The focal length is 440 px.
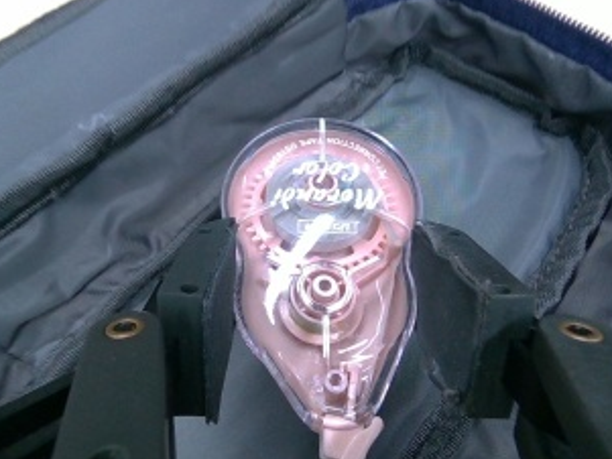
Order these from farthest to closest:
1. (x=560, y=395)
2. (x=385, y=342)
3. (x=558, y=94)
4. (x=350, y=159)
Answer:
(x=558, y=94) → (x=350, y=159) → (x=385, y=342) → (x=560, y=395)

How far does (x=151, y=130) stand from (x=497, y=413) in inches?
4.35

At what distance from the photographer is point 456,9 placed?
6.26 inches

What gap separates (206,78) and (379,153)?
0.185 ft

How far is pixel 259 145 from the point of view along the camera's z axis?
11.9 centimetres

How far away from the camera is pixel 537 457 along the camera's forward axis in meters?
0.07

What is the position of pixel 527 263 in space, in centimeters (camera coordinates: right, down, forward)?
(6.9, 1.1, 14.1)

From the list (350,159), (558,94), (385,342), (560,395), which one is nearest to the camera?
(560,395)

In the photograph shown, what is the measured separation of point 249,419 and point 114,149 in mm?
86

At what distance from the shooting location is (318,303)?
93 millimetres

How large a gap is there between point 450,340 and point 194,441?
8.1 centimetres

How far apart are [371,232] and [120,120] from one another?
0.07 metres

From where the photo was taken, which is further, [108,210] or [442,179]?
[442,179]

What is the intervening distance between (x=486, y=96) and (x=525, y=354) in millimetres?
129

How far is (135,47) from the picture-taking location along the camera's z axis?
0.14 metres

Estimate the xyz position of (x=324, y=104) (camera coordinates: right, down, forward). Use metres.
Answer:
(0.007, -0.046, 0.165)

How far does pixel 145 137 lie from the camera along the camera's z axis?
126 millimetres

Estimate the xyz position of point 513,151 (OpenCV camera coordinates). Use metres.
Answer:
(0.075, -0.028, 0.162)

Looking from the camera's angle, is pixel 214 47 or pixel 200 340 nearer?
pixel 200 340

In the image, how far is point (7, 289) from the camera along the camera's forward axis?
115 mm

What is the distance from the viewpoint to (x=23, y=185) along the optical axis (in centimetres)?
11.1

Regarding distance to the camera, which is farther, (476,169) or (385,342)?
(476,169)

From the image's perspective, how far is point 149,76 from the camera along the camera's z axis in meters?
0.13
